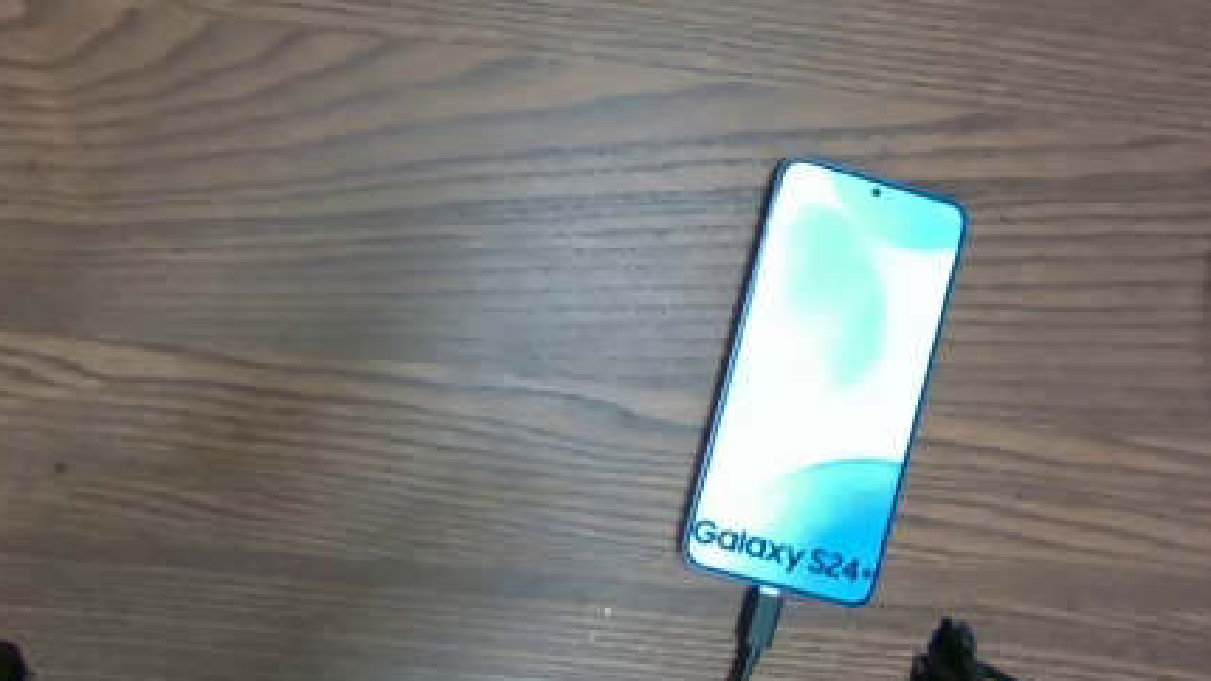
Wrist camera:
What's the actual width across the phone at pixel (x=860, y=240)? 7 cm
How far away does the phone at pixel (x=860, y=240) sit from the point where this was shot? 34 cm
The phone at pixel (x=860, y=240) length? 16 cm
